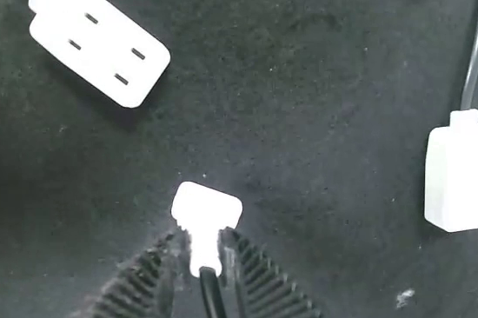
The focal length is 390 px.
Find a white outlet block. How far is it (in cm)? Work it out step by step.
Location: (98, 44)
Opposite edges: (70, 69), (116, 8)
Apparent size = √((116 - 70)² + (69 - 8)²) = 76 px
Actual size ≈ 3.1 cm
Distance from the camera = focal length × actual size / apparent size = 390 × 3.1 / 76 = 15.9 cm
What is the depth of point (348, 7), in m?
0.17
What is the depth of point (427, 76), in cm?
18.5
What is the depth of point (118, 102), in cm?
16.6
